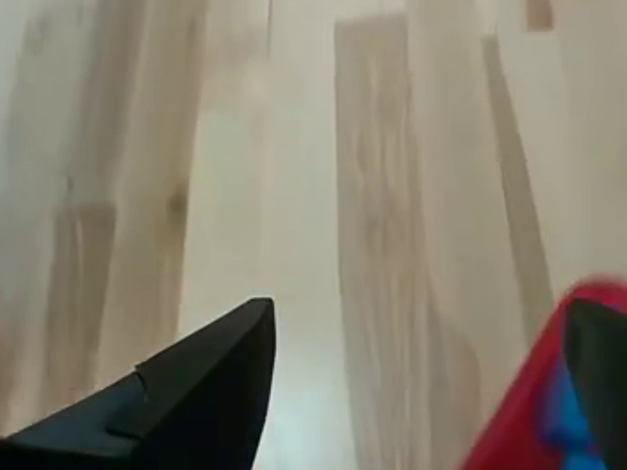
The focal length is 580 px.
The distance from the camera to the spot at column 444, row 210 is 0.304 m.
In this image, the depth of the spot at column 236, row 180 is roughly 0.338 m.
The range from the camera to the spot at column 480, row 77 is 0.329 m.
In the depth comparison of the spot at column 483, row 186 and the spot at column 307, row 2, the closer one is the spot at column 483, row 186.
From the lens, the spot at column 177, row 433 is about 0.066 m away.
